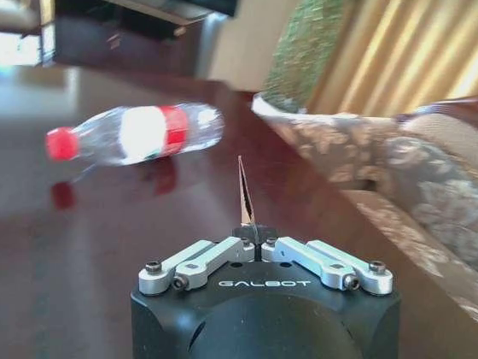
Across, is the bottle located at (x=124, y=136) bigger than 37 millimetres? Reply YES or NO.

YES

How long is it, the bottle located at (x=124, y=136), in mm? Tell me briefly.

The longest side of the bottle located at (x=124, y=136) is approximately 212 millimetres.

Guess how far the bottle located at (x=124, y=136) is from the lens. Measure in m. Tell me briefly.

In camera coordinates, the bottle located at (x=124, y=136) has a depth of 0.360 metres.

